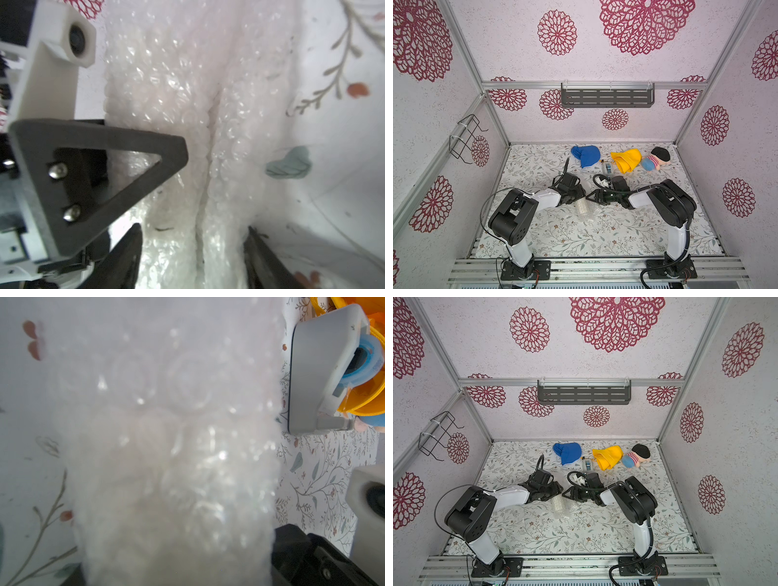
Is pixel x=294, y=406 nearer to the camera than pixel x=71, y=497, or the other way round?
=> pixel x=71, y=497
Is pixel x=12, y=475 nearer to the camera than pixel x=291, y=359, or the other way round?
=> pixel x=12, y=475
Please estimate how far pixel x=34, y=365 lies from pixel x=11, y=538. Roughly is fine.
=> 0.07m
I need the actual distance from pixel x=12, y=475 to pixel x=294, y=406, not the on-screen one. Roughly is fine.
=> 0.23m
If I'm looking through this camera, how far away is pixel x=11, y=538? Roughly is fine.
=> 0.07m
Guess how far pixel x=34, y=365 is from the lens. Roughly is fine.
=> 0.07m
